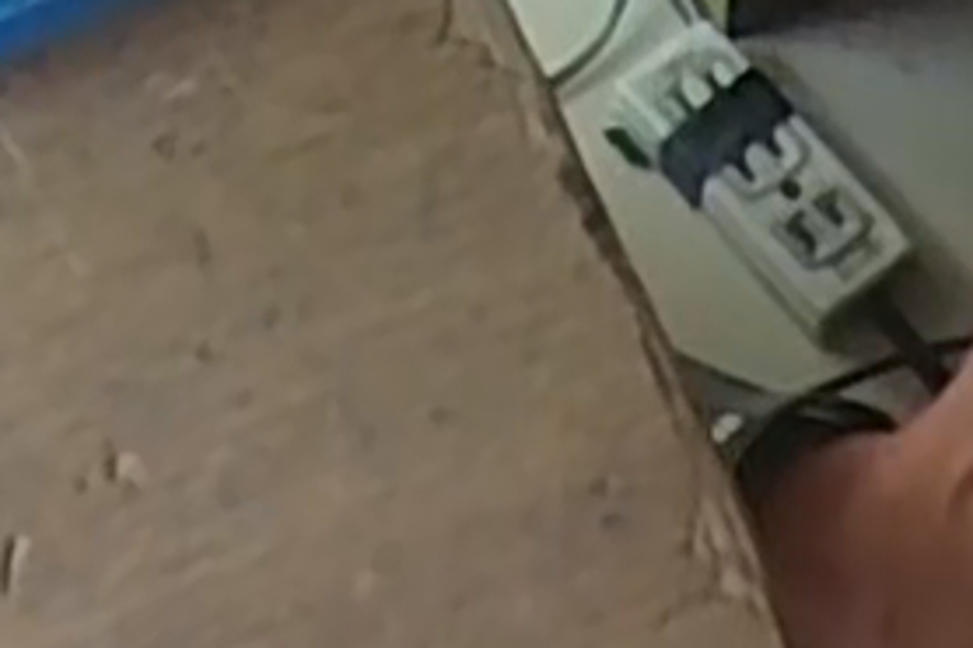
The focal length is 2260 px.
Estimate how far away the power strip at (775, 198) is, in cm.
76.4
